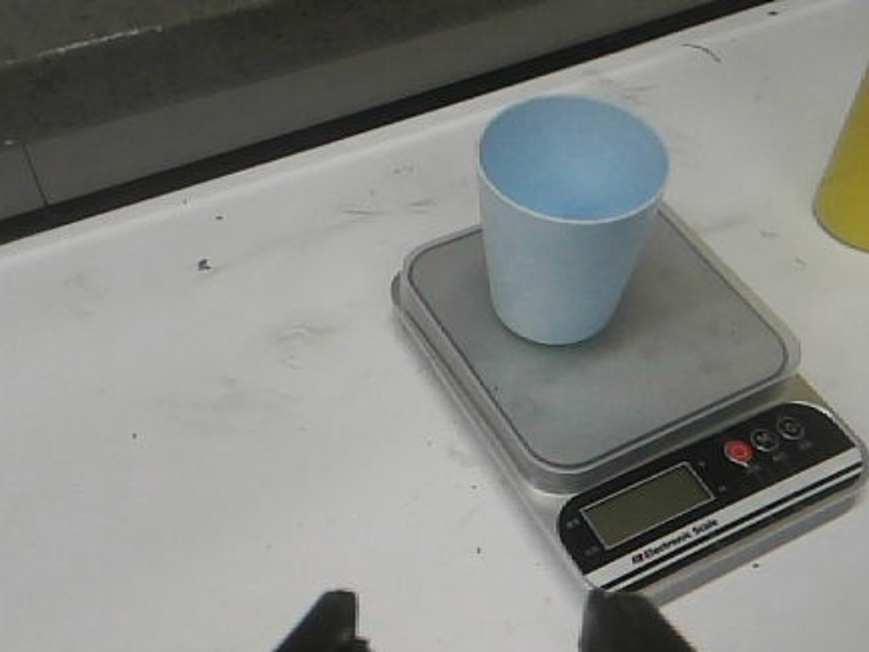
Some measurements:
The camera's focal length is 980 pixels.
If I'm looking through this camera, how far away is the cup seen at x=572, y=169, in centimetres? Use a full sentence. Looking through the camera, the cup seen at x=572, y=169 is about 42.2cm away.
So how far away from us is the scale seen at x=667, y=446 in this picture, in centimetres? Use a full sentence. Seen from the camera, the scale seen at x=667, y=446 lies at a depth of 42.2cm.
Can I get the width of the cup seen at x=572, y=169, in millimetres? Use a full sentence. In reality, the cup seen at x=572, y=169 is 66mm wide.
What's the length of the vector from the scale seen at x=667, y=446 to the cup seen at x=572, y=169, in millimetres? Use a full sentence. distance from the scale seen at x=667, y=446 to the cup seen at x=572, y=169 is roughly 125mm
